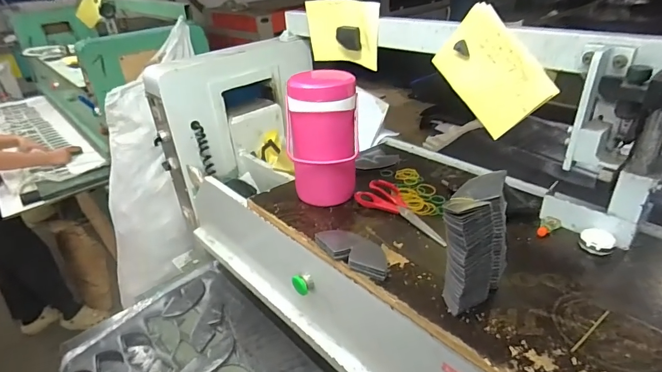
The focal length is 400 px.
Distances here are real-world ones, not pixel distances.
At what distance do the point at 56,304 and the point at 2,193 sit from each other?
70.8cm

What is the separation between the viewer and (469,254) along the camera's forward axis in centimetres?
47.1

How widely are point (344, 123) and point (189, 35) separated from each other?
1.17 meters

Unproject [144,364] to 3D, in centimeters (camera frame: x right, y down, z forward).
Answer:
(-40.7, 38.9, 86.7)

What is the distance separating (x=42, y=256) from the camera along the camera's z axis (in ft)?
6.61

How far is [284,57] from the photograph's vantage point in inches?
44.19

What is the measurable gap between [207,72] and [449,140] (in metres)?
1.38

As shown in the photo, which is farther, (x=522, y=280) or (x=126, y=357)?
(x=126, y=357)

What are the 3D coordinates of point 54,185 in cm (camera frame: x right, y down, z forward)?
(-116.7, -0.1, 168.4)

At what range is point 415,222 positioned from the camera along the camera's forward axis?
0.70 metres

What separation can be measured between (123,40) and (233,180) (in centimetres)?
81.8

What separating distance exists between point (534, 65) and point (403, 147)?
39.5 cm

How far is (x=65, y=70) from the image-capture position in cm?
221.4

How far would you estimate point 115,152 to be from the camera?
135.2cm

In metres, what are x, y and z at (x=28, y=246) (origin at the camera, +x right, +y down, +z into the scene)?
(-1.512, 0.302, 1.994)

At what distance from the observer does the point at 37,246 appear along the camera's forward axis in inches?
79.53

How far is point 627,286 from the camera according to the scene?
567mm

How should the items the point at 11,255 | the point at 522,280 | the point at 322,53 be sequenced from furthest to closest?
the point at 11,255 → the point at 322,53 → the point at 522,280

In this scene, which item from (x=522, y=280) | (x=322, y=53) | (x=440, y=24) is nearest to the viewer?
(x=522, y=280)

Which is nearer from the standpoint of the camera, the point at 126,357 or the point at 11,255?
the point at 126,357

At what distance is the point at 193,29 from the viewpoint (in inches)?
64.03

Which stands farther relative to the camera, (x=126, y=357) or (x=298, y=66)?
(x=298, y=66)

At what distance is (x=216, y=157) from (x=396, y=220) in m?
0.57
